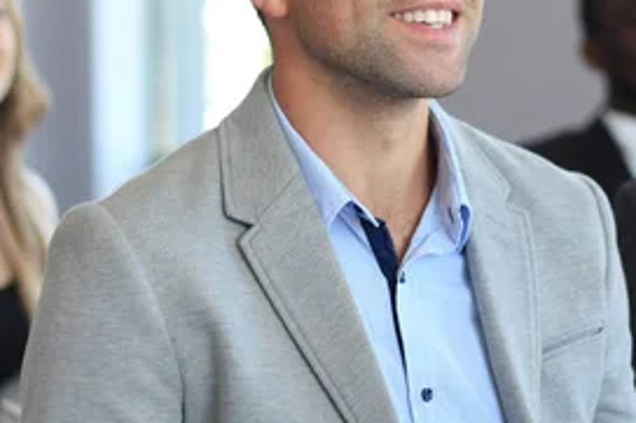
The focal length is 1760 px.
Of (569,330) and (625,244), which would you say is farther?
(625,244)

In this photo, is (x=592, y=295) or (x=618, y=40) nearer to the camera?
(x=592, y=295)

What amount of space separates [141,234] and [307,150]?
0.23m

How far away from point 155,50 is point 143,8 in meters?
0.19

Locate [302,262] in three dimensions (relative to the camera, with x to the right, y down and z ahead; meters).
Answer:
(-0.02, 0.05, 1.80)

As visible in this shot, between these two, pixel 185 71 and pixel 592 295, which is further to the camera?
pixel 185 71

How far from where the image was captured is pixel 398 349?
73.1 inches

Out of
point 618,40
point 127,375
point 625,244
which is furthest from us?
point 618,40

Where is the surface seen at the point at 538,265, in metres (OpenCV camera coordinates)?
(0.25, 0.06, 1.97)

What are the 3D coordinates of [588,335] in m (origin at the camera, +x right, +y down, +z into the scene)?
(0.30, 0.14, 1.98)

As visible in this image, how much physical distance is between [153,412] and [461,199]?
1.41 feet

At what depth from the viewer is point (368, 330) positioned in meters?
1.83

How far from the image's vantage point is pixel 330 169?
1.91 m

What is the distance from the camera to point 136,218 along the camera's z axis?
177 centimetres

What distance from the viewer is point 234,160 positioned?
6.14 feet

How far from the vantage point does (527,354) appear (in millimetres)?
1905

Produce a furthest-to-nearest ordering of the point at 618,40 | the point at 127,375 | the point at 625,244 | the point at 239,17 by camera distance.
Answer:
the point at 239,17
the point at 618,40
the point at 625,244
the point at 127,375

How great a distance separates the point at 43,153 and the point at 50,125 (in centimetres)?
13

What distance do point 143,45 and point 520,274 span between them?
5959 millimetres

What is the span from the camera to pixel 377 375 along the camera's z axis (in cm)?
176

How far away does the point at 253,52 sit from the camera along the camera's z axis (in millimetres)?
7237

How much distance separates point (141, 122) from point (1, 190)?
421 centimetres

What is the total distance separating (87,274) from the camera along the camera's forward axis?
1732 millimetres
